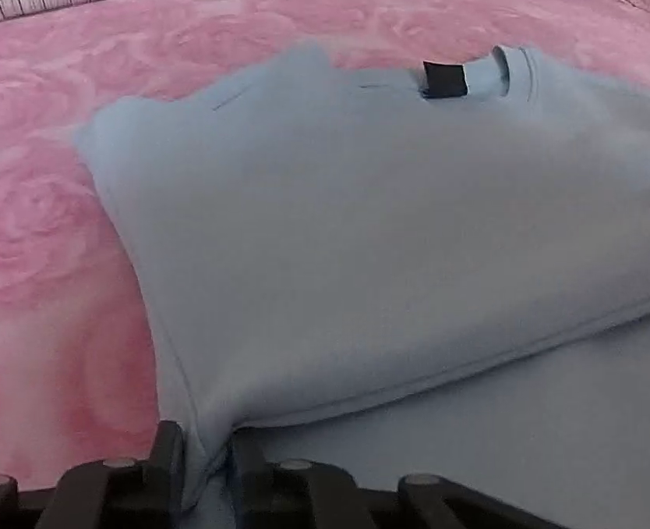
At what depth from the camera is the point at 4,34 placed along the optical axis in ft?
1.451

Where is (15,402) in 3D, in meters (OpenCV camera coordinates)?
(-0.099, 0.044, 0.167)

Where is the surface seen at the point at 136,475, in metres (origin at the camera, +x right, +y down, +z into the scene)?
(-0.033, 0.037, 0.096)

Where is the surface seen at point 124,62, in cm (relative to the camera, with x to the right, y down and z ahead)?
(-13.9, -14.9, 39.1)

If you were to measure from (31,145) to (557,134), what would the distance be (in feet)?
1.024

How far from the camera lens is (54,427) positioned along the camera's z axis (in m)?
0.162

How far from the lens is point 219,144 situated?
0.281 m

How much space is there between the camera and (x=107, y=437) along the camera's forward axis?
0.528 ft

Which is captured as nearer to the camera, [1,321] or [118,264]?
[1,321]

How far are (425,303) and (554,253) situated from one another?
0.225 ft

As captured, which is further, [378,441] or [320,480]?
[378,441]

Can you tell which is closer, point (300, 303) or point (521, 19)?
point (300, 303)

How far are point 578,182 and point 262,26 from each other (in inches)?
11.50

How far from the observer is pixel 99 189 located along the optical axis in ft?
0.808

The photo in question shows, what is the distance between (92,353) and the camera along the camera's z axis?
0.188 m

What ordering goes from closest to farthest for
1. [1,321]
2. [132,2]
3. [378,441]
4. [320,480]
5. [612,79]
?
1. [320,480]
2. [378,441]
3. [1,321]
4. [612,79]
5. [132,2]

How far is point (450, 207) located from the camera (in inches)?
10.03

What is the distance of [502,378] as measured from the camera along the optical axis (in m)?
0.187

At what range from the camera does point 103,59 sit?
39.6 cm

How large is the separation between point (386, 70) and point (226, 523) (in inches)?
12.92

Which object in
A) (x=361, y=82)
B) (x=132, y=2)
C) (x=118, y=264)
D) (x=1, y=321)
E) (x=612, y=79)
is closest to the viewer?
(x=1, y=321)

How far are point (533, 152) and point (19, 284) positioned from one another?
0.269 meters

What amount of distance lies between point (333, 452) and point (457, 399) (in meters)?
0.044
